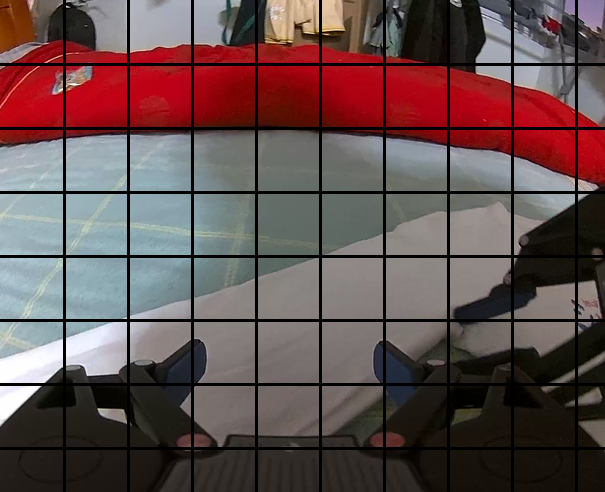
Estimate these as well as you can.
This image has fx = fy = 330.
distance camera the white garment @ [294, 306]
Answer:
22.7 cm.
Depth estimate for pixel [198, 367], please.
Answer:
12.4 cm.
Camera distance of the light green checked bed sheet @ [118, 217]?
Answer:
30.0 cm.
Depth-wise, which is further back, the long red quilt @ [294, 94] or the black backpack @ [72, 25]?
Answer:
The black backpack.
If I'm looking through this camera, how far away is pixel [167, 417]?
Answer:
6.4 cm.
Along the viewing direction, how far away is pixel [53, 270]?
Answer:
23.4 cm.
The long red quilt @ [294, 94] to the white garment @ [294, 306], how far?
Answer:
38.6 cm.
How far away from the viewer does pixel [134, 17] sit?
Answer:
180.9 cm.
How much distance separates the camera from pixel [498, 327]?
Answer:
21.5 cm.
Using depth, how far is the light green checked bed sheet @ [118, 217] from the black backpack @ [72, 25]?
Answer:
176.2 cm.
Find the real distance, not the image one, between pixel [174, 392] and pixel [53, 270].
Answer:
22.7 cm.
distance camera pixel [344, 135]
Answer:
52.0 cm.
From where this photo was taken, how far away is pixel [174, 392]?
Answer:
10.0 cm.
